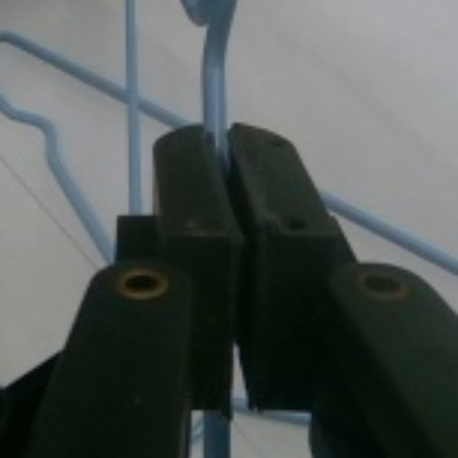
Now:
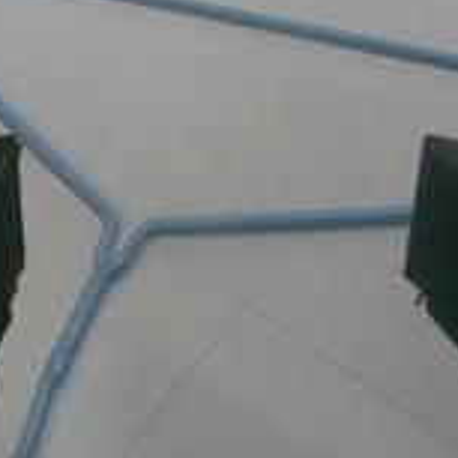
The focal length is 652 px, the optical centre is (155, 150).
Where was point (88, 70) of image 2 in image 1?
hidden
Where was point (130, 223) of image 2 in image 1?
hidden
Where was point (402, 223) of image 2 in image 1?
hidden
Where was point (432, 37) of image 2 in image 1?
out of view
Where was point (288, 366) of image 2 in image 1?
out of view
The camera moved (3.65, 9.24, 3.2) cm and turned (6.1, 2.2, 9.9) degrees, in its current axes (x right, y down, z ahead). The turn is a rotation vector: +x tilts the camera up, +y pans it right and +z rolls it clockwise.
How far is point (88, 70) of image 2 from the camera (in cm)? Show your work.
Same point in image 1: hidden, so can't triangulate
Depth ≈ 25.3 cm
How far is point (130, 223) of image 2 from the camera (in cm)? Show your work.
Same point in image 1: hidden, so can't triangulate
Depth ≈ 20.9 cm
